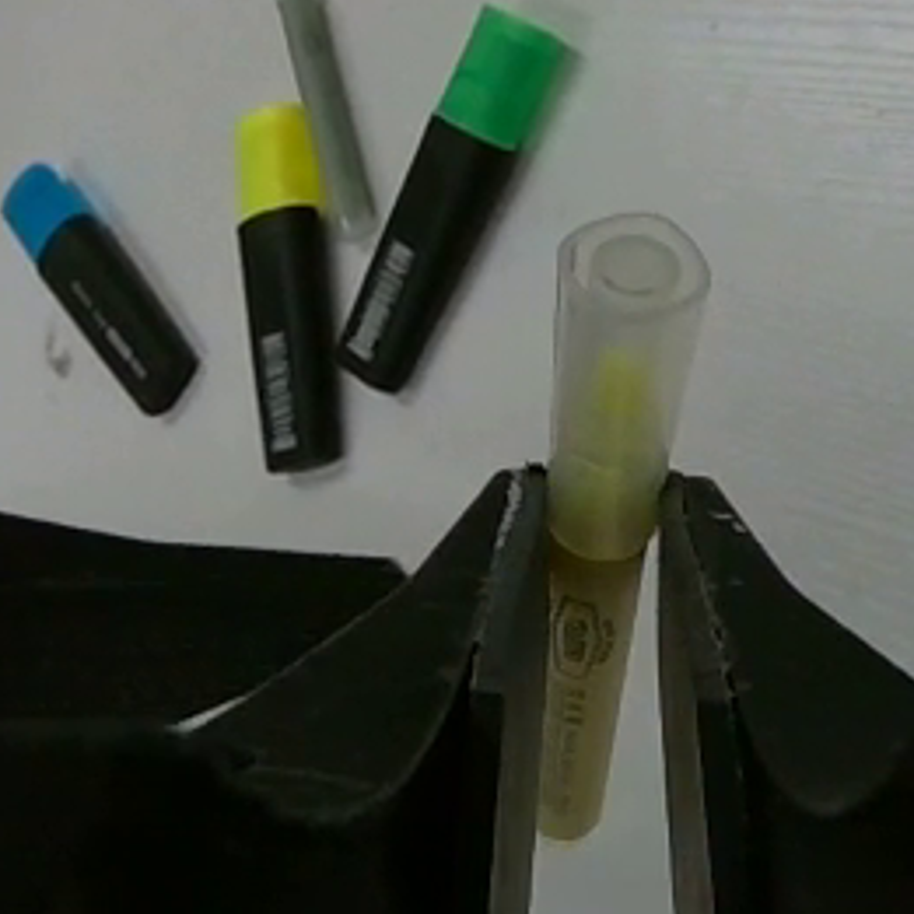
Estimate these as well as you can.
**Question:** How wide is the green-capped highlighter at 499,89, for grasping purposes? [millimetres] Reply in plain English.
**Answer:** The green-capped highlighter at 499,89: about 25 mm.

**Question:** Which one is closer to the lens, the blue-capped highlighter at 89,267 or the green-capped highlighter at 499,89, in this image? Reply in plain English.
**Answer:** The closer one is the green-capped highlighter.

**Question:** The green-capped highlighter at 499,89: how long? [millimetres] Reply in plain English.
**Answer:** Around 103 mm, longest side.

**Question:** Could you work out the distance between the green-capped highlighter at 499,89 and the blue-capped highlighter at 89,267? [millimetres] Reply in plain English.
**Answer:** The distance is about 166 mm.

